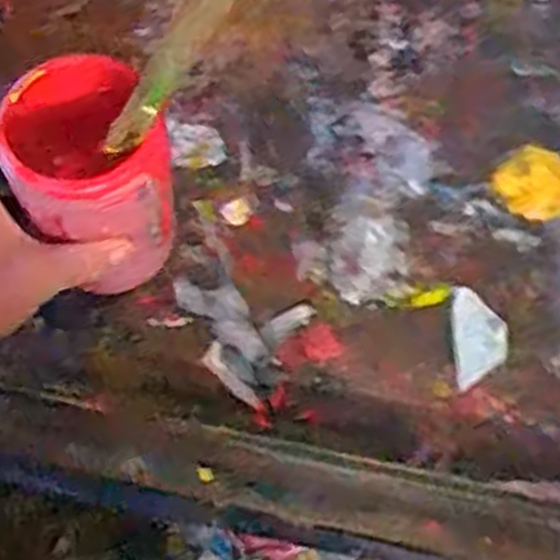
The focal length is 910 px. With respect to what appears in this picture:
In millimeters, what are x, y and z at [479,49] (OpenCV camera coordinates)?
(169, -196, 780)

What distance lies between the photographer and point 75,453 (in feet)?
1.999

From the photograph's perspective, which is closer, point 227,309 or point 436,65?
point 227,309

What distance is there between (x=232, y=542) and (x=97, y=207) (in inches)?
41.53

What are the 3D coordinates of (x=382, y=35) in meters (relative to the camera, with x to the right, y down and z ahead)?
(0.087, -0.207, 0.773)

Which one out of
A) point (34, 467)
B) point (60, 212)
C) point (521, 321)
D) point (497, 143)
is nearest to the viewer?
point (60, 212)

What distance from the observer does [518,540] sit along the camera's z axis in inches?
24.57

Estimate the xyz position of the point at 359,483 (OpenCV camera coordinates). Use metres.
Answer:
(0.052, 0.134, 0.613)

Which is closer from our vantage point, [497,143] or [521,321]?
[521,321]

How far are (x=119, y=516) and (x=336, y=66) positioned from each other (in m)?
0.396

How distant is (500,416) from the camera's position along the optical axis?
64.3cm

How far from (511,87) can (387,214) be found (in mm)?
172

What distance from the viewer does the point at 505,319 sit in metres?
0.666

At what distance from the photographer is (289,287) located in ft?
2.167

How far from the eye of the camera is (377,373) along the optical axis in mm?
644

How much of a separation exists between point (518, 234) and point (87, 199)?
1.143 ft

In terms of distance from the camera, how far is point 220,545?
146.4cm

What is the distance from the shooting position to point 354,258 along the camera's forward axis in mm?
679

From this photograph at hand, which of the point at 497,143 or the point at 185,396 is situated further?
the point at 497,143

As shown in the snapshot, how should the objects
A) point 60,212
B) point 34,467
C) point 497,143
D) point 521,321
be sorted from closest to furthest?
point 60,212
point 34,467
point 521,321
point 497,143

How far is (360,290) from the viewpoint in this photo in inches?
26.30

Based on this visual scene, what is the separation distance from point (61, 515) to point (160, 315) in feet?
0.497

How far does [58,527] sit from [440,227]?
0.351m
